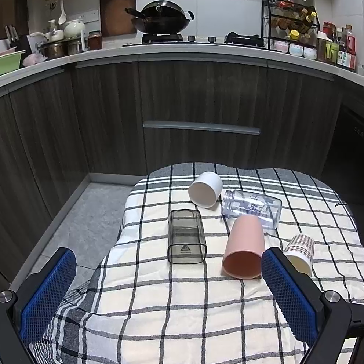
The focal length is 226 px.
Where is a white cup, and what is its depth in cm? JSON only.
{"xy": [205, 190], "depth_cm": 49.8}
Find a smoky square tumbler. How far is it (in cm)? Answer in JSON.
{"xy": [187, 237], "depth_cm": 44.9}
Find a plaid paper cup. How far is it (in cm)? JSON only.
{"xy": [299, 254], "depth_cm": 31.6}
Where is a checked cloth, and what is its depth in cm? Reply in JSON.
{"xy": [171, 322], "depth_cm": 30.4}
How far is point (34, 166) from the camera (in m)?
0.881
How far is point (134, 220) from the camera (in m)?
0.496
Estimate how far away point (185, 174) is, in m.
0.637
